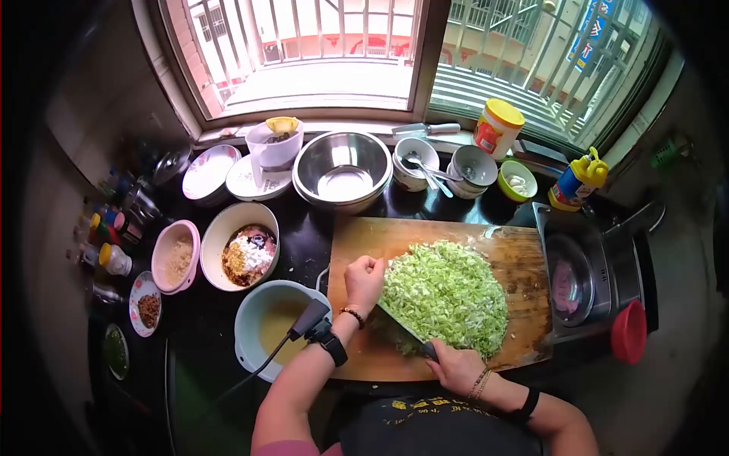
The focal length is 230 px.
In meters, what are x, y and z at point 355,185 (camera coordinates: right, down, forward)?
(-0.054, -0.130, 0.558)

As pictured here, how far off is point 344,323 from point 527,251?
0.487m

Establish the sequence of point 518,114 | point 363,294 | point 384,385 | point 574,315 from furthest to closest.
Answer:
point 574,315 > point 518,114 > point 384,385 > point 363,294

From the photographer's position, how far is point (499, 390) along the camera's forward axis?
0.265 m

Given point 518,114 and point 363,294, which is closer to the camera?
point 363,294

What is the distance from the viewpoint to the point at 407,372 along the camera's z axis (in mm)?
402

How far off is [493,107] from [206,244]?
2.443 feet

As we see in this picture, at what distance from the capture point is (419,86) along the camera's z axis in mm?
468

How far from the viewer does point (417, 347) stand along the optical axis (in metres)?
0.412

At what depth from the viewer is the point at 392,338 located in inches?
16.76

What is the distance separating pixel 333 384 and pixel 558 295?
782 mm

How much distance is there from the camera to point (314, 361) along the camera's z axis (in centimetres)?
27.0

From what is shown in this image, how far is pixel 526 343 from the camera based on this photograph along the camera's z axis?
0.422 metres

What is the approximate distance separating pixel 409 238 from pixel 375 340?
230 mm

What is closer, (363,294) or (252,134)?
(363,294)

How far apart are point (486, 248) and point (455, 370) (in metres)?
0.307

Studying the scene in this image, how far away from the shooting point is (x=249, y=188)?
0.489m

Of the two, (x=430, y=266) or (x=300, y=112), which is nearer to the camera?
(x=430, y=266)

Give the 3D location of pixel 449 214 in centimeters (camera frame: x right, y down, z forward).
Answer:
(21.8, -7.4, 68.0)

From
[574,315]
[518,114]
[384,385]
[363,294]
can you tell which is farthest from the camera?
[574,315]

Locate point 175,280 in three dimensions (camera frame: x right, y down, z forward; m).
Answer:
(-0.503, 0.104, 0.407)

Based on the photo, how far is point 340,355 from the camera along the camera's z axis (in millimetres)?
299

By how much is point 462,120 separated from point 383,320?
56.5cm
